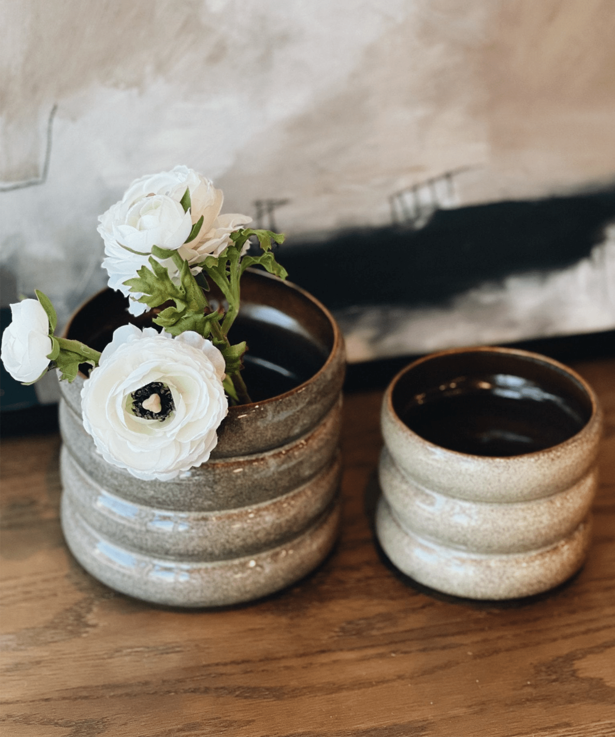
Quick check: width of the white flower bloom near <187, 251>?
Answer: 7.3 centimetres
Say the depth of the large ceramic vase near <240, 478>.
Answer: 68.5 centimetres
